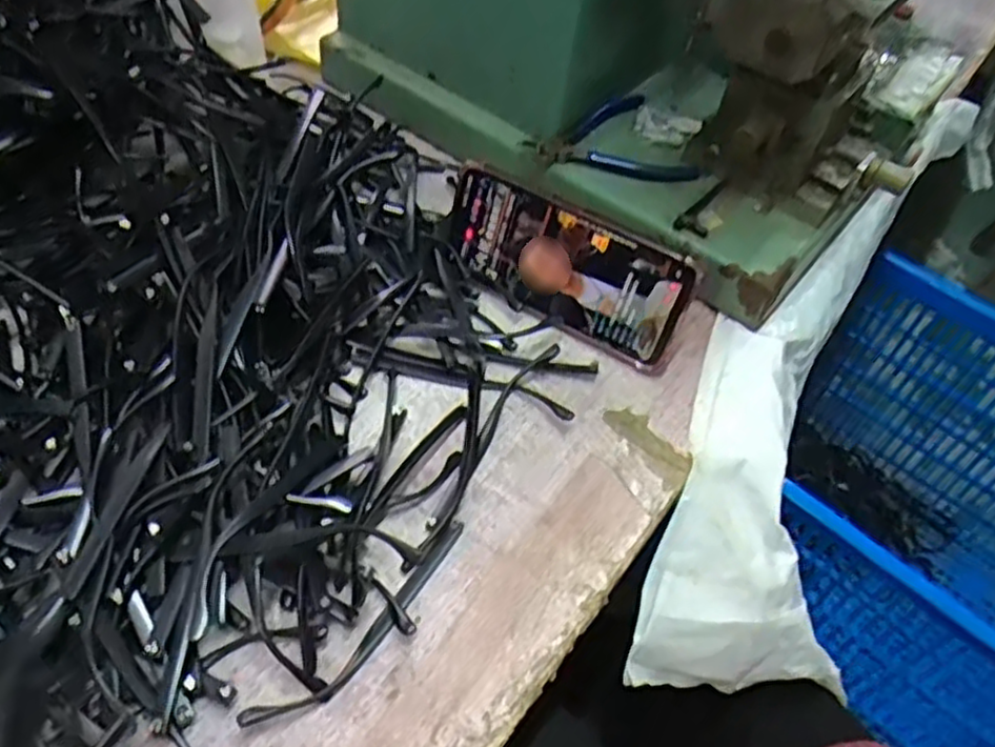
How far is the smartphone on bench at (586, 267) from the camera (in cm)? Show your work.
Opposite edges: (449, 210), (678, 320)
Real size across the line of sight ≈ 15.9 cm
Size in the image = sqrt((678 - 449)^2 + (320 - 210)^2) = 254 px
Focal length ≈ 780 px
Distance from the camera = focal length * real size / size in the image = 780 * 15.9 / 254 = 48.8 cm
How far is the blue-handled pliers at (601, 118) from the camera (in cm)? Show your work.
Opposite edges: (521, 141), (699, 177)
Real size across the line of sight ≈ 13.3 cm
Size in the image = sqrt((699 - 521)^2 + (177 - 141)^2) = 182 px
Distance from the camera = focal length * real size / size in the image = 780 * 13.3 / 182 = 57.0 cm
